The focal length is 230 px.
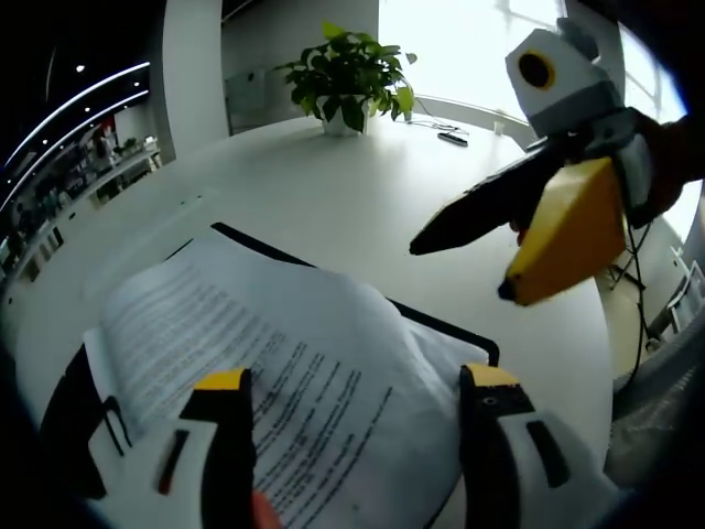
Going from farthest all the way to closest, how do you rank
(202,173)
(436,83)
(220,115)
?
(220,115) > (436,83) > (202,173)

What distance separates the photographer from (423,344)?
0.421ft

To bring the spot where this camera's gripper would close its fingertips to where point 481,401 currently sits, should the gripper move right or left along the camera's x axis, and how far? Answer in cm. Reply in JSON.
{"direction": "right", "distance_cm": 4.4}

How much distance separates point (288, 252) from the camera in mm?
209

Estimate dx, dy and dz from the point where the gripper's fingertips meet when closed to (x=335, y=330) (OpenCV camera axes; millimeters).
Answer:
(-16, -18, 23)

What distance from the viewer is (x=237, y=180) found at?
0.363 metres

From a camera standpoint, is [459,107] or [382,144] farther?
[459,107]

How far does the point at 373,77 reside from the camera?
1.333 feet

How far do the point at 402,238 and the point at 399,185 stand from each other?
13.4 centimetres

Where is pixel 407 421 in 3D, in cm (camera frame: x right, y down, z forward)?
(2.5, 7.8, 9.4)

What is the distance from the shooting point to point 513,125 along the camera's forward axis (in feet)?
4.560

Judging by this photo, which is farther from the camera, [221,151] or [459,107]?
[459,107]

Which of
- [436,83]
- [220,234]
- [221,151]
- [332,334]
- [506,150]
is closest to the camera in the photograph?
[332,334]

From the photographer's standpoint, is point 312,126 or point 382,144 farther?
point 312,126

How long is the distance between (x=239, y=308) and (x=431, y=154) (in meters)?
0.500

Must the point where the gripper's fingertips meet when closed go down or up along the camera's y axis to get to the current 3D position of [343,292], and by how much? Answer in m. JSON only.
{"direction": "up", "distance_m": 0.039}

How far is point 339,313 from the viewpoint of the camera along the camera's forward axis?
0.483 feet

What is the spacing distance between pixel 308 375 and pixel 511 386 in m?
0.102

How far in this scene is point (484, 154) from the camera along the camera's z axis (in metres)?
0.547

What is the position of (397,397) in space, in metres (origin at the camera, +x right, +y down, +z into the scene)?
(0.021, 0.068, 0.104)

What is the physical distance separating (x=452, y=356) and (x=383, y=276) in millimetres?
87

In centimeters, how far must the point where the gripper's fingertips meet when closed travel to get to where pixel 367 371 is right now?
0.3

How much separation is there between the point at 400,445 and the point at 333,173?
0.366 meters

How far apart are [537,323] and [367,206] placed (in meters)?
0.223

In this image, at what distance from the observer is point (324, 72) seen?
0.450 meters

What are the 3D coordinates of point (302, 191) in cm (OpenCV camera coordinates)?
(-7.5, -10.2, 30.9)

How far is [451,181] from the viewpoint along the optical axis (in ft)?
1.157
